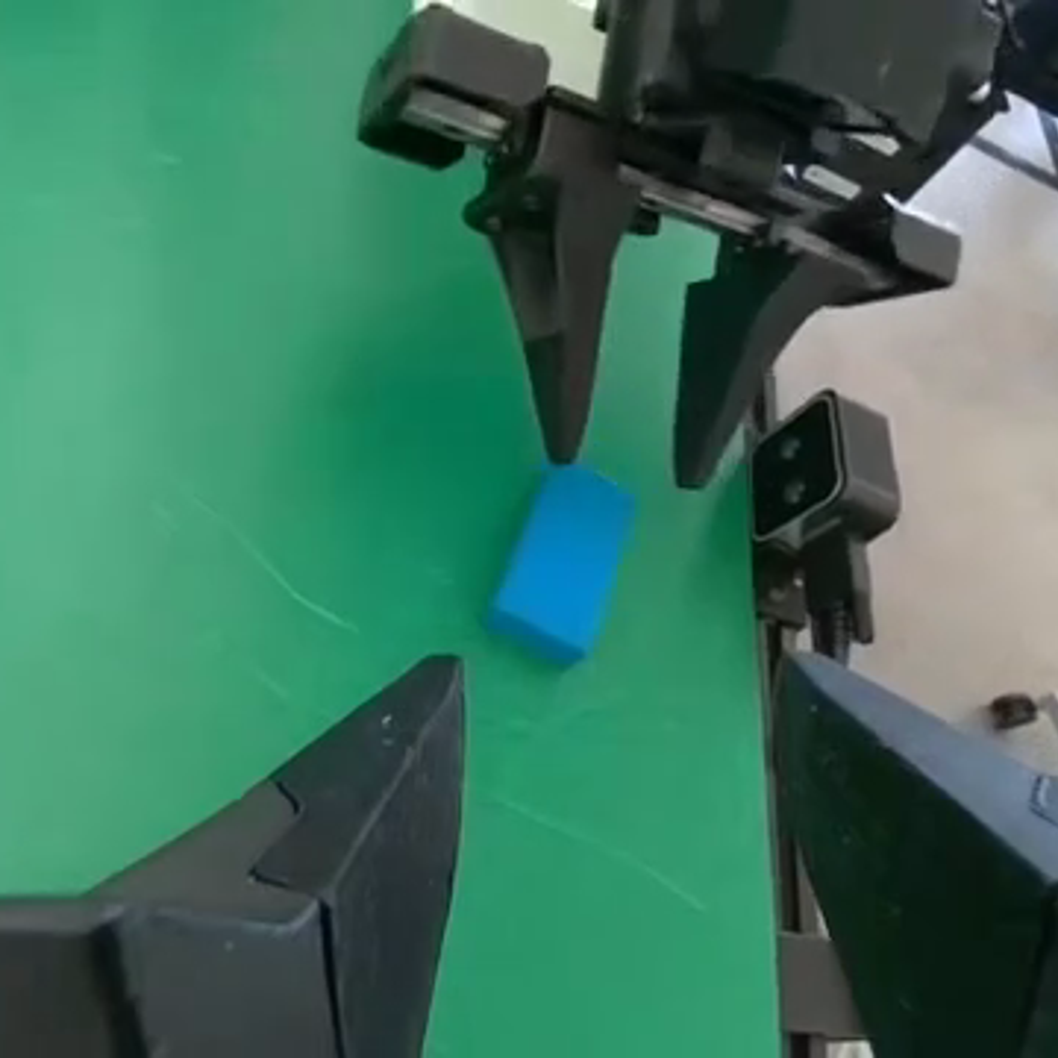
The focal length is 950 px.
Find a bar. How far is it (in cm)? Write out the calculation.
Position in the image: (562, 559)
Opposite edges: (516, 545), (612, 581)
Span in the image = √((612 − 516)² + (581 − 545)²) = 103 px
True span ≈ 3.1 cm
Distance = focal length × true span ÷ span in the image = 950 × 3.1 ÷ 103 = 28.6 cm
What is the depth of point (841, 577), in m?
0.297
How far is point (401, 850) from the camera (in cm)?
7.4
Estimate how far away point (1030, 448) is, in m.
1.832
